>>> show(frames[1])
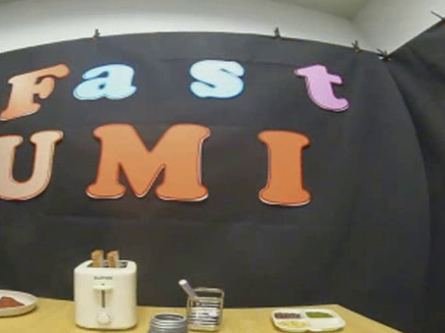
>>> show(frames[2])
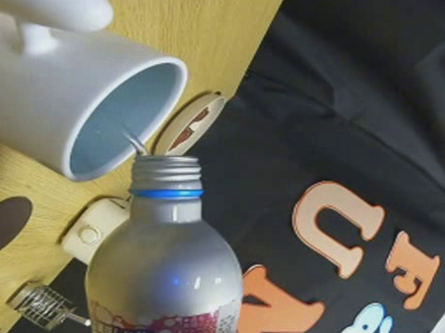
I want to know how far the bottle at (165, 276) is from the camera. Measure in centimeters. 9.8
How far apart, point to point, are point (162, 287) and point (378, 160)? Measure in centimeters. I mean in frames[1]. 85.2
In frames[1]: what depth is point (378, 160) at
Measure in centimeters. 100.7
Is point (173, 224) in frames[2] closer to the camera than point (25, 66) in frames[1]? Yes.
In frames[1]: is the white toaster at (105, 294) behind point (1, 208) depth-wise No.
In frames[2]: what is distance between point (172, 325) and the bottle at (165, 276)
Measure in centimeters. 2.1
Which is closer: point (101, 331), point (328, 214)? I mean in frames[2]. point (101, 331)
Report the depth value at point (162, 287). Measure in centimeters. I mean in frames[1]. 82.3
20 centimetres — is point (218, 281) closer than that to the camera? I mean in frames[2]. Yes.
